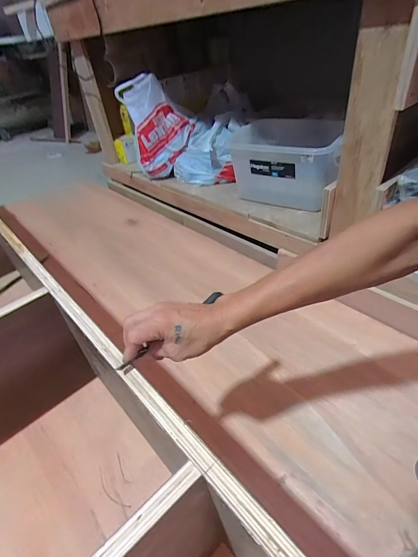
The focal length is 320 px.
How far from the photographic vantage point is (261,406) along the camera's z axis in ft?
2.047

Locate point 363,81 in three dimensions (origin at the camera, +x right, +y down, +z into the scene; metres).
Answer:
(0.269, -0.344, 0.557)

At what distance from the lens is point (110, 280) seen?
1.006 m

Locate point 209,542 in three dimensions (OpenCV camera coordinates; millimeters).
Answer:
(1, 384, 464)

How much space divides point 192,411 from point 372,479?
31.9 cm

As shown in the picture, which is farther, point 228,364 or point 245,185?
point 245,185

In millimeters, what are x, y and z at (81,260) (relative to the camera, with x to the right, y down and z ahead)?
(-438, -61, 1096)

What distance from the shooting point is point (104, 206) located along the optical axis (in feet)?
4.637

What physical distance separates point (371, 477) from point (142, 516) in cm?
40.9

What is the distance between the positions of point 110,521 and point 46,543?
10.4 centimetres

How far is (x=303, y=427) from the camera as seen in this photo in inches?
23.18

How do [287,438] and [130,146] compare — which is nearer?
[287,438]

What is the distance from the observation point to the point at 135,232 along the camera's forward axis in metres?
1.240

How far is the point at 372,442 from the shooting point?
0.555 m

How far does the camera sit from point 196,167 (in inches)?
45.33

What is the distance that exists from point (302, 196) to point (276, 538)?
834mm

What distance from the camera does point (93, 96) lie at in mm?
1352

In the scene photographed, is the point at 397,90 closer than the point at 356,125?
Yes

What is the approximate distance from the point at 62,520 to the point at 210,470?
0.384 meters

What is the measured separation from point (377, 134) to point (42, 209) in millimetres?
1427

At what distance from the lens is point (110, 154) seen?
152.3cm

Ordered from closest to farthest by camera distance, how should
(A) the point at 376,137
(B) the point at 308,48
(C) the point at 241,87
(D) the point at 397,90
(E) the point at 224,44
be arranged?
(D) the point at 397,90 < (A) the point at 376,137 < (B) the point at 308,48 < (E) the point at 224,44 < (C) the point at 241,87

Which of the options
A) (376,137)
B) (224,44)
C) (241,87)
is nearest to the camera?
(376,137)
